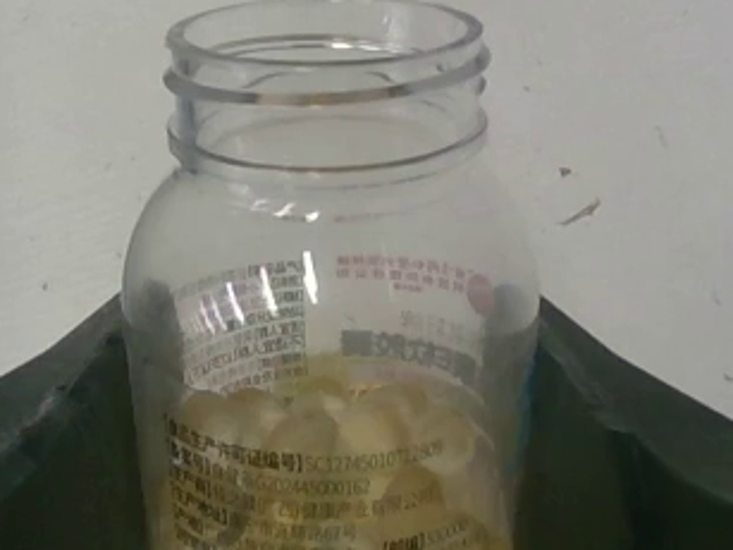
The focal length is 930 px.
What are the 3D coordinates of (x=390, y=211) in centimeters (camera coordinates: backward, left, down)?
(-10.2, -0.3, -0.7)

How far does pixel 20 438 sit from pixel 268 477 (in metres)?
0.029

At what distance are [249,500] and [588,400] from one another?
3.9cm

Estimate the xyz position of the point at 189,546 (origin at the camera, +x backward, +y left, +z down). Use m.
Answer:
(-0.113, 0.021, 0.032)

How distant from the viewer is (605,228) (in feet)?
1.052

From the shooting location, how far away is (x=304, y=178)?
9.9 centimetres

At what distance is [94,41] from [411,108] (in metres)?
0.301

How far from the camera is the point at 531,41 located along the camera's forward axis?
34.4cm

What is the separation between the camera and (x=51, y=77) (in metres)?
0.361

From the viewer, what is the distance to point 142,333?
11.3cm

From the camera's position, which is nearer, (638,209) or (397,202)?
(397,202)

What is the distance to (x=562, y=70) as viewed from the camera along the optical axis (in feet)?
1.113

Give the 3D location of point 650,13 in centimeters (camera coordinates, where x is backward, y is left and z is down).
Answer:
(-34.2, -10.6, -9.8)

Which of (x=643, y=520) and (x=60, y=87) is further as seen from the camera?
(x=60, y=87)

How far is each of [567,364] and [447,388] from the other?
1.4cm

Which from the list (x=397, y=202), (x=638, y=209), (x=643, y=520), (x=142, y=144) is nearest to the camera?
(x=643, y=520)

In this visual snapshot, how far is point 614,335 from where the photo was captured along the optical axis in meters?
0.310

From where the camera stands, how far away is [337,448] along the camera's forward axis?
10.3 centimetres

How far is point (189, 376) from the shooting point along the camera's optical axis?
0.107 m

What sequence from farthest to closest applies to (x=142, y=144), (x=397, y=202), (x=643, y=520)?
1. (x=142, y=144)
2. (x=397, y=202)
3. (x=643, y=520)

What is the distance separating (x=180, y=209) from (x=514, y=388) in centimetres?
4.6

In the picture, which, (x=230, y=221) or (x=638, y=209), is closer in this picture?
(x=230, y=221)

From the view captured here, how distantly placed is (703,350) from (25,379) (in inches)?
9.90
